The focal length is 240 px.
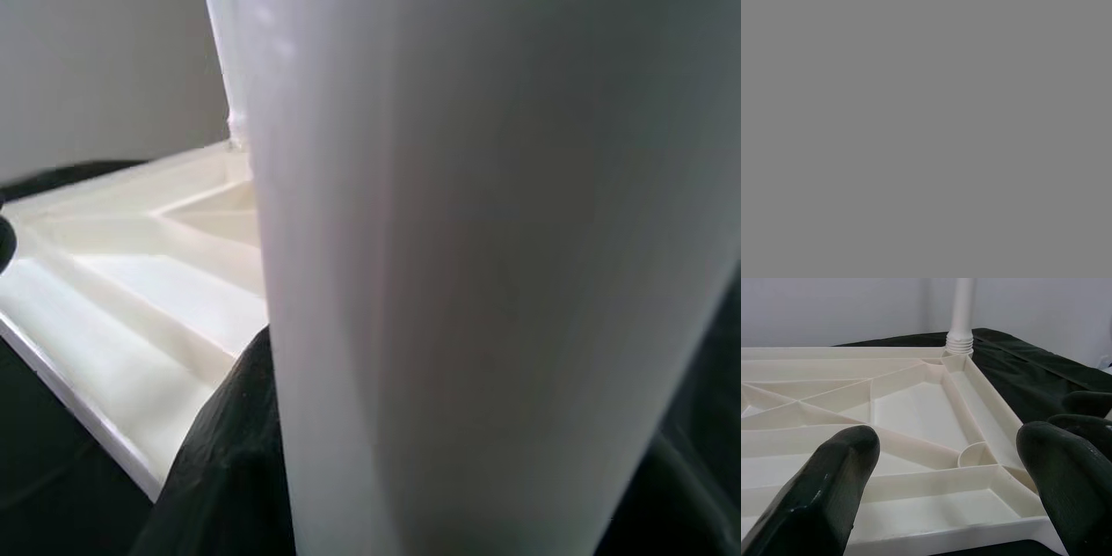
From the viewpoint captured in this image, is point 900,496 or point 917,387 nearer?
point 900,496

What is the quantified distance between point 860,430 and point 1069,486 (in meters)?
0.073

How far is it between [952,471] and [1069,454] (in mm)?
146

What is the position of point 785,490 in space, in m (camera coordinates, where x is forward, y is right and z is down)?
(0.058, -0.036, 0.019)

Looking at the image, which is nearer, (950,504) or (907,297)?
(950,504)

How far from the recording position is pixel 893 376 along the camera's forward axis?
358 millimetres

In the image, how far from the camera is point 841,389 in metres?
0.291

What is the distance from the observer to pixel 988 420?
293 mm

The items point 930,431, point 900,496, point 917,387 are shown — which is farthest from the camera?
point 917,387

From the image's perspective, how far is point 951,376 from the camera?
37.0cm

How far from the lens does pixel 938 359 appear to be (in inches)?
16.44

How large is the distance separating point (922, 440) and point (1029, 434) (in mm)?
149

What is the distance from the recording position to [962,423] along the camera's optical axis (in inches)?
11.22

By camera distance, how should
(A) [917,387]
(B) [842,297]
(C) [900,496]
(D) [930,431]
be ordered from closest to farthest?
1. (C) [900,496]
2. (D) [930,431]
3. (A) [917,387]
4. (B) [842,297]

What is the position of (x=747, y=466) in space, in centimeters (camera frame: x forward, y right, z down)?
(22.0, -17.3, 4.8)

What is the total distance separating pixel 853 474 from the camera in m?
0.075

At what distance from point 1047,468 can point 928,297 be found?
1.881 feet

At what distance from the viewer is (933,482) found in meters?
0.208

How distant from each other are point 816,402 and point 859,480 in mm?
223

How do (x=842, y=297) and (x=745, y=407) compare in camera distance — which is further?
(x=842, y=297)

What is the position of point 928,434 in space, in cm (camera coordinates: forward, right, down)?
(27.3, -0.2, 2.1)

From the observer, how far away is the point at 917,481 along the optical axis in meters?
0.204

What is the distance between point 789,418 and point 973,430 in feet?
0.661
